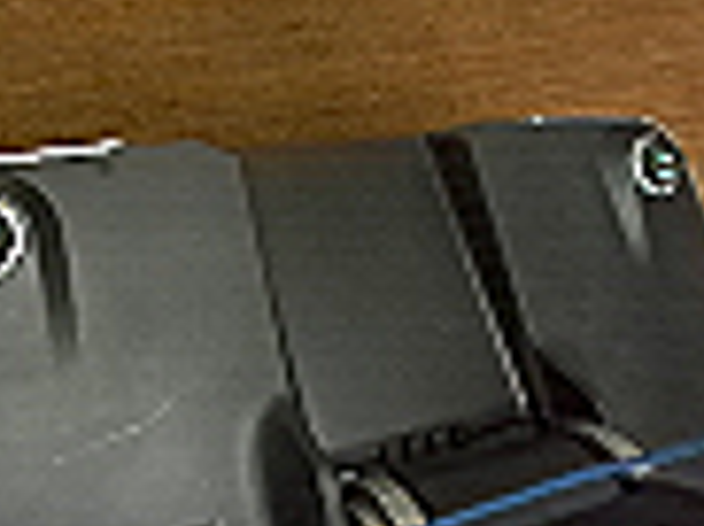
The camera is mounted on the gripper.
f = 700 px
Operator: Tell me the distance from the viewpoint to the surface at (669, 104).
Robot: 107.1 cm or so.
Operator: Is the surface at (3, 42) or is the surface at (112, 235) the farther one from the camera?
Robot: The farther one is the surface at (3, 42).
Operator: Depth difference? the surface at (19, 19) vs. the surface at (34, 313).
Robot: by 31.6 cm
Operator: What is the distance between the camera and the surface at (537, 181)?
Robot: 57.7 cm from the camera.
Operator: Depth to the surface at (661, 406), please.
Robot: It's roughly 56.0 cm from the lens.
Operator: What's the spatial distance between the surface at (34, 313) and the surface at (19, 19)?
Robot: Straight line: 45.9 cm.
